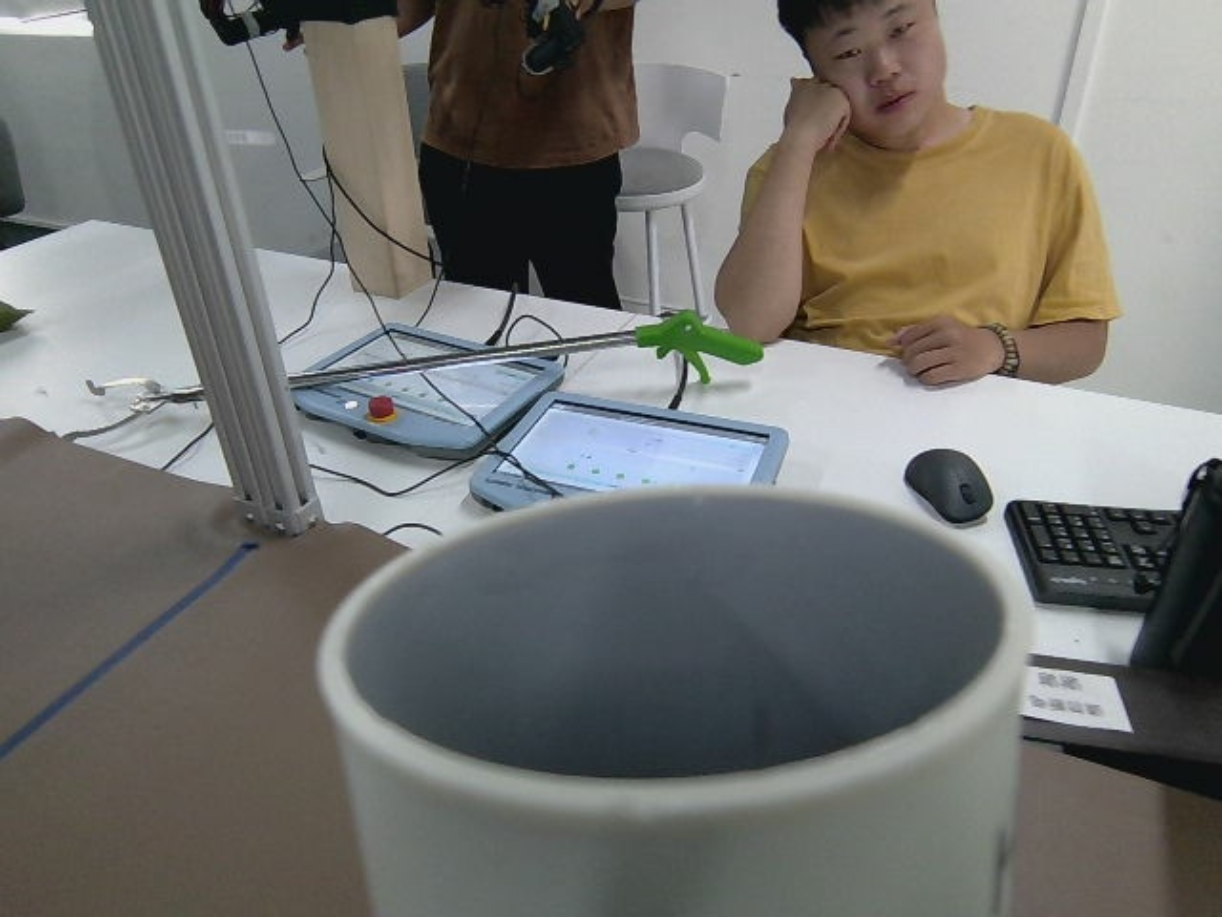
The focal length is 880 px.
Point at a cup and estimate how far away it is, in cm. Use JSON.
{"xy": [697, 702], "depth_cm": 15.2}
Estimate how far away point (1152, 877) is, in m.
0.465
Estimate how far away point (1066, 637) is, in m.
0.753
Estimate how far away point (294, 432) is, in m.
0.688
